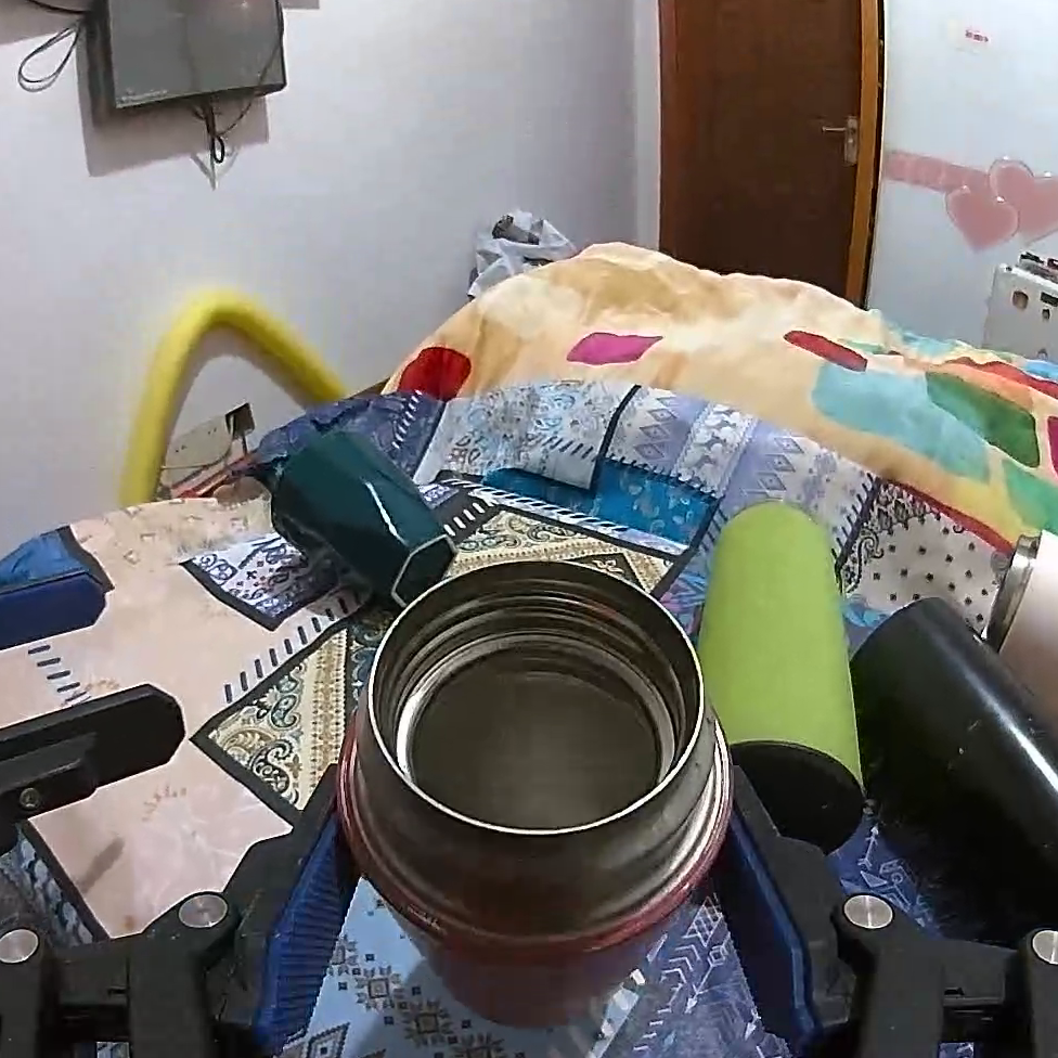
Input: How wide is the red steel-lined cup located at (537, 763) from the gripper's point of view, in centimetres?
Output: about 6.0 cm
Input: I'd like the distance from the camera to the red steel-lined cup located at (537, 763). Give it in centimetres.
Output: about 11.5 cm
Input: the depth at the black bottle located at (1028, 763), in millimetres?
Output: about 173 mm
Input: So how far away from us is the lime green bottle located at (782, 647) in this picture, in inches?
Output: about 8.7 in
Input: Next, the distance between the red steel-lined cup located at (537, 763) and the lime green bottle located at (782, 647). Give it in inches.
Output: about 5.4 in
